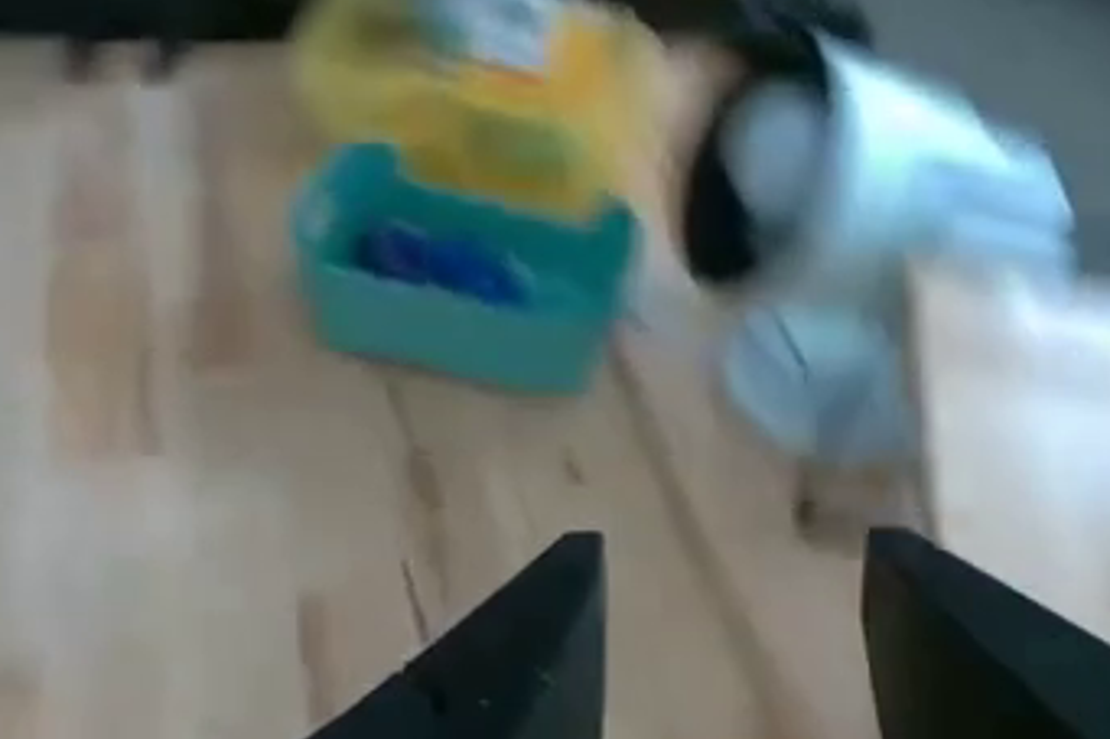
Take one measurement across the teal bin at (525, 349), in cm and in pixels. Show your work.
Physical size ≈ 15.1 cm
Opposite edges: (295, 231), (620, 311)
Size in the image = √((620 − 295)² + (311 − 231)²) = 335 px
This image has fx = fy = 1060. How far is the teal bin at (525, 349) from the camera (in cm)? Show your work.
Depth = focal length × physical size ÷ size in the image = 1060 × 15.1 ÷ 335 = 47.8 cm
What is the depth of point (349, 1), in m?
0.612
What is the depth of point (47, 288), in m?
0.494
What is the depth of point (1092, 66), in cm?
272.2
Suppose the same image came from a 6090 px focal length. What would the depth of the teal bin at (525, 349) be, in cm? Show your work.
Depth = focal length × physical size ÷ size in the image = 6090 × 15.1 ÷ 335 = 274.5 cm
